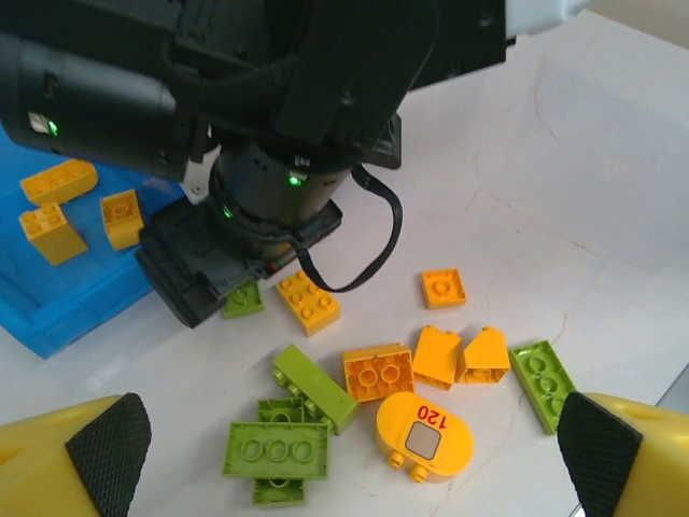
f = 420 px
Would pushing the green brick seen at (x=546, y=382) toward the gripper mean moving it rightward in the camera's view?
no
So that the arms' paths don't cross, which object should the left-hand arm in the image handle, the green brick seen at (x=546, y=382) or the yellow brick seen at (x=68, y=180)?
the yellow brick
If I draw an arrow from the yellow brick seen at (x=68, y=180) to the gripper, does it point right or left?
right
